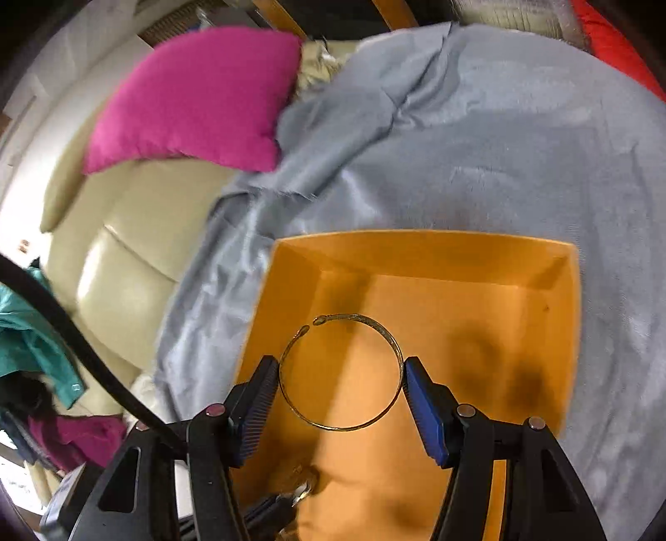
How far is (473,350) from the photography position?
14.4 centimetres

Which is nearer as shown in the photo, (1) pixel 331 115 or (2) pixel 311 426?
(2) pixel 311 426

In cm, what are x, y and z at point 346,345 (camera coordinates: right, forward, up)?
(0.8, 19.4, -4.1)

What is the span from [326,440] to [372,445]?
0.125 feet

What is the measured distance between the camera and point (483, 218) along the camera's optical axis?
0.559 ft

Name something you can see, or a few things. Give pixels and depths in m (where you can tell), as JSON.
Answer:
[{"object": "open bangle", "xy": [341, 374]}, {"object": "grey cloth", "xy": [478, 145], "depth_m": 0.212}]

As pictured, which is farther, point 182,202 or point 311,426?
point 182,202

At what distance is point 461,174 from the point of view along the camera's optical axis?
0.659ft

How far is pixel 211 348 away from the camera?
29.2 cm

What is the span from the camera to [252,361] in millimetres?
178

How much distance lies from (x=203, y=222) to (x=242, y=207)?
0.076 meters

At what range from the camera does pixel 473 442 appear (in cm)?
6.1

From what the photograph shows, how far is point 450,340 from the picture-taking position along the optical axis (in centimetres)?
15.5

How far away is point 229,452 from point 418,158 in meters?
0.301

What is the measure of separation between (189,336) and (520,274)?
15.91 inches

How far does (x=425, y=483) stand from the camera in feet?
0.408

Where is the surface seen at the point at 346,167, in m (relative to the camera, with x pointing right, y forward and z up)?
(0.013, 0.300, 0.159)

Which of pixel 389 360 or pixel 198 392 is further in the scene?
pixel 198 392
